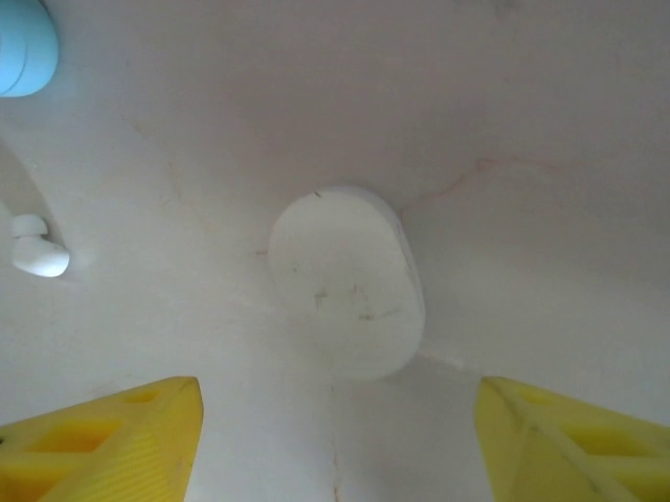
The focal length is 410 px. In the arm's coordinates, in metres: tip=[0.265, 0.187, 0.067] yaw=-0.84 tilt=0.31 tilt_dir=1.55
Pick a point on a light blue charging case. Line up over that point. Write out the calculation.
Light blue charging case: pixel (28, 41)
Spot straight below the gripper: (360, 342)
Offset right in the picture ≈ -0.114 m
Offset up in the picture ≈ 0.089 m
Picture right, in the arm's axes = (cos(yaw), sin(yaw)) = (cos(-0.84), sin(-0.84)) = (0.667, -0.745)
Picture up, in the arm's axes = (-sin(yaw), cos(yaw)) = (0.745, 0.667)
Move = offset right * picture right + offset up * picture up = -0.114 * (0.667, -0.745) + 0.089 * (0.745, 0.667) = (-0.010, 0.144) m
New position = tip + move = (0.265, 0.187) + (-0.010, 0.144) = (0.255, 0.331) m
Length of the move = sqrt((-0.010)^2 + 0.144^2) = 0.144 m
Lined up before moving (within 0.02 m)? 0.144 >= 0.02, so no
